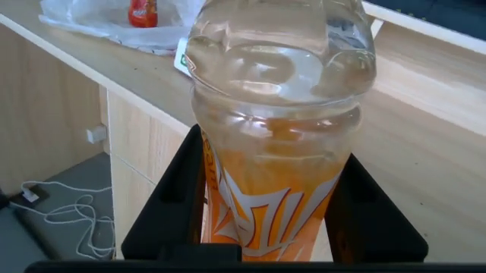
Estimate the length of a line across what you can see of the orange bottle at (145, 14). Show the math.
Real size ≈ 6.0 cm
Opposite edges: (128, 14), (156, 14)
Size in the image = 156 − 128 = 28 px
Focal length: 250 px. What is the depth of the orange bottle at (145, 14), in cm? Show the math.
Distance = focal length × real size / size in the image = 250 × 6.0 / 28 = 53.6 cm
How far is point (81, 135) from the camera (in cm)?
127.7
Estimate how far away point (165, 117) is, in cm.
34.2
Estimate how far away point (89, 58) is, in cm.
41.5
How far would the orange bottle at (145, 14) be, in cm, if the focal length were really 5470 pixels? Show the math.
Distance = focal length × real size / size in the image = 5470 × 6.0 / 28 = 1172.1 cm
